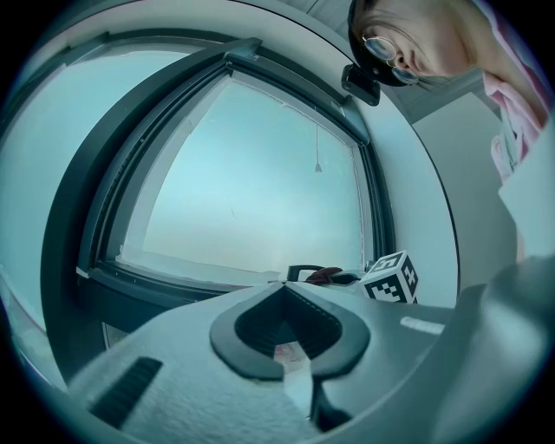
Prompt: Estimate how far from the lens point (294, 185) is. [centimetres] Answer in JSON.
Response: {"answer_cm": 40.0}

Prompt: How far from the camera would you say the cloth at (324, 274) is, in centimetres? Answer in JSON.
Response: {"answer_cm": 27.4}

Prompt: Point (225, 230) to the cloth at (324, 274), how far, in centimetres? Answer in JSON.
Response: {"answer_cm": 24.5}

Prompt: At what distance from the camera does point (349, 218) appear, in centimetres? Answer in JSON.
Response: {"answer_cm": 50.0}

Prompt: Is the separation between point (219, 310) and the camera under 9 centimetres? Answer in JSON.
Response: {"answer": true}

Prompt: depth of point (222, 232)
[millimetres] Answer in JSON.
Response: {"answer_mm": 275}

